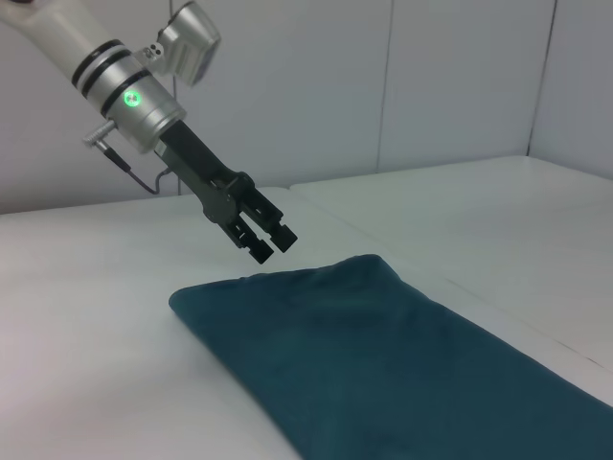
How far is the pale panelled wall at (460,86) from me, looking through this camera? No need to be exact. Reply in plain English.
Estimated at 115cm.
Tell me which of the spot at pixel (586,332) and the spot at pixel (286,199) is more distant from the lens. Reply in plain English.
The spot at pixel (286,199) sits farther back.
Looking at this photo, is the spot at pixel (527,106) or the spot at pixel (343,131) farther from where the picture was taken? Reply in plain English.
My answer is the spot at pixel (527,106).
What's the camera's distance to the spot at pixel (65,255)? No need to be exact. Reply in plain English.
Around 70cm.
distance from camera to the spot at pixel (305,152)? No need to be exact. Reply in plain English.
Somewhere near 104cm.
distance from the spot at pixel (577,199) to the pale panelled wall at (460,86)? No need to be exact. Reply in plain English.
The distance is about 32cm.
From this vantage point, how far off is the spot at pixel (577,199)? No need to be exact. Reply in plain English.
100cm from the camera.
